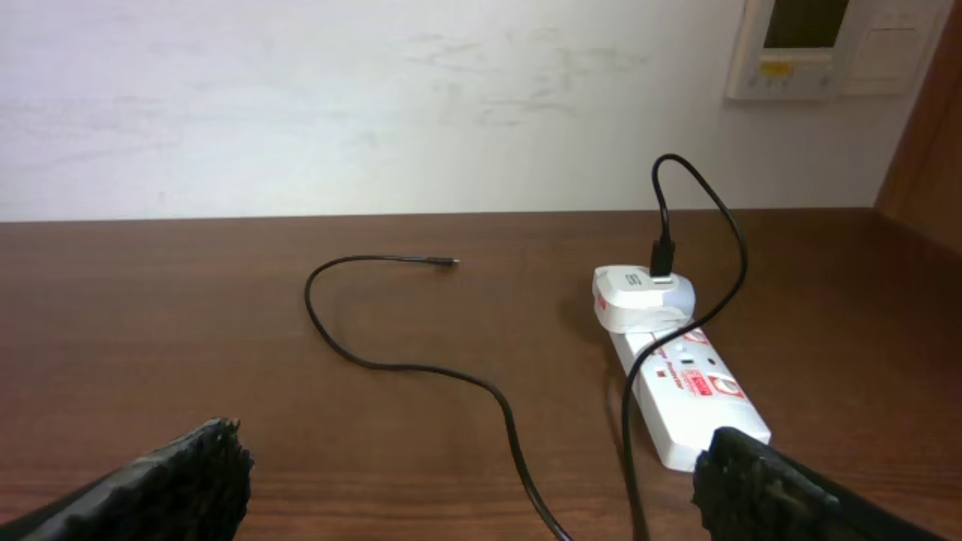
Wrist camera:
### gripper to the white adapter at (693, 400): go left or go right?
right

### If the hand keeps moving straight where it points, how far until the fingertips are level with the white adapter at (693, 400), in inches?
6.7

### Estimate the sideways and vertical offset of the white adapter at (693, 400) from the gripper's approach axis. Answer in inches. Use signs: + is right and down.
5.3, 5.1

